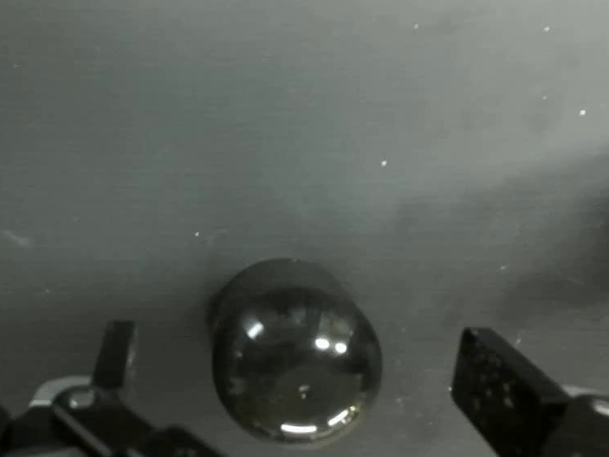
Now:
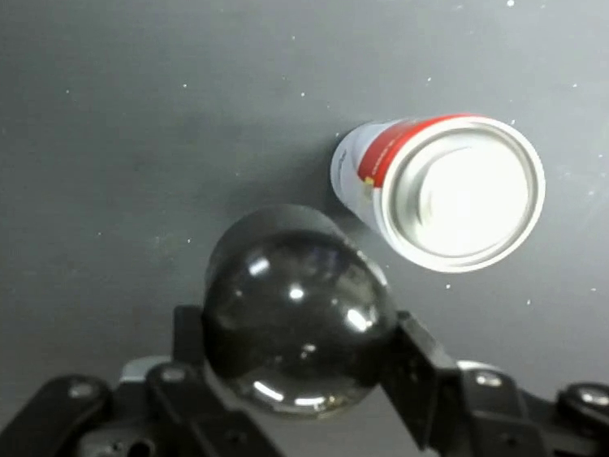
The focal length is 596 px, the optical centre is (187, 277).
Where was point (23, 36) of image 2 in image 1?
[100, 175]
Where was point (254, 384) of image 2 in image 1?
moved
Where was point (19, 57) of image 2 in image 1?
[104, 207]
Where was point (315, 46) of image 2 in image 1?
[586, 30]
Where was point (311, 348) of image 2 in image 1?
moved
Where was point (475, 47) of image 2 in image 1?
out of view
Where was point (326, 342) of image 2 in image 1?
moved
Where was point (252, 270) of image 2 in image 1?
moved
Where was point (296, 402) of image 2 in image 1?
moved
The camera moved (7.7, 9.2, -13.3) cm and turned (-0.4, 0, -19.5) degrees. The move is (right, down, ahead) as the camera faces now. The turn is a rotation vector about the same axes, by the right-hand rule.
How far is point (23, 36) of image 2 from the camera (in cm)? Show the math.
Match in image 1: (100, 175)
Lens distortion: small
Without the rotation = (100, 175) rotated by (0.4, 0, 19.5) degrees = (140, 148)
Parallax in x = 140 - 23 = 117 px
Pixels from centre = 140 - 187 = -47 px
Depth = (focal length * move right - pixels from centre * move ahead) / parallax = (596 * 7.7 - (-47) * (-13.3)) / 117 = (4589.2 - 625.1) / 117 = 3964.1 / 117 = 33.9 cm
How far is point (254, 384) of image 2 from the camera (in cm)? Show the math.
Match in image 1: it moved, so can't triangulate
Depth: about 15.1 cm
